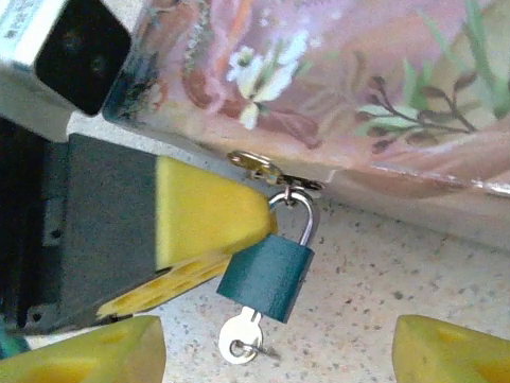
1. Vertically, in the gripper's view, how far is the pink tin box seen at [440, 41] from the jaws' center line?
6.0 cm up
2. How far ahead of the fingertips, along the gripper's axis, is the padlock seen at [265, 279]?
3.3 cm
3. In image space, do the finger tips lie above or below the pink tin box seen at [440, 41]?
below
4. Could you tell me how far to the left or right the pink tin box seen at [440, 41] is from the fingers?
3.4 cm to the right
